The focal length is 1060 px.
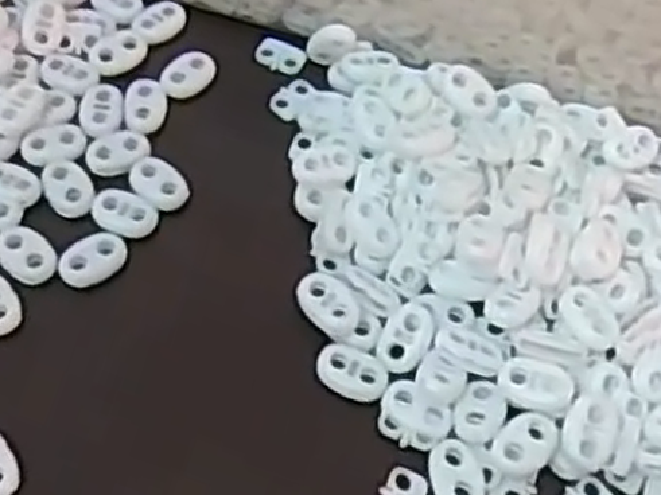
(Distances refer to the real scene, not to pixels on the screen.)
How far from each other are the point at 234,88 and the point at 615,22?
13.8cm

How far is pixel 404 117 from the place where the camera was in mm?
375

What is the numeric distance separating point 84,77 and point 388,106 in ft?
0.369

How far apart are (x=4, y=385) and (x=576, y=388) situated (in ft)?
0.570

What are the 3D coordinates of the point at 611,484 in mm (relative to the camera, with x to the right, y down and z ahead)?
(84, 70, 327)

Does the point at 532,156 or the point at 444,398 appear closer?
the point at 444,398

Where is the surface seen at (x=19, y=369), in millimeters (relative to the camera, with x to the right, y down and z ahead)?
(-96, 37, 328)

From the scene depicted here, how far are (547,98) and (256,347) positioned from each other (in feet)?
0.460

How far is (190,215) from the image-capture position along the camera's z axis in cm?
36.1

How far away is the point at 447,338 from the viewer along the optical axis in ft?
1.104

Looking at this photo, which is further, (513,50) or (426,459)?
(513,50)

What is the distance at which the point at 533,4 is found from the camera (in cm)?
35.4

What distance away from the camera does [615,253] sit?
1.139 ft

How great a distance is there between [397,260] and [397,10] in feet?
0.315

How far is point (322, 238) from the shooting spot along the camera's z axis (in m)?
0.353

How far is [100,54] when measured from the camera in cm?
38.9

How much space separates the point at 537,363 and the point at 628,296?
4.0cm

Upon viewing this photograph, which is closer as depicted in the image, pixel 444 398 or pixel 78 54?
pixel 444 398

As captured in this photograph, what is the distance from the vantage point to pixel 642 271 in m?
0.352

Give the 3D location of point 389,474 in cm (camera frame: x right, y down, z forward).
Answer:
(1.7, 6.6, 32.0)

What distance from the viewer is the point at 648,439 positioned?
0.324m
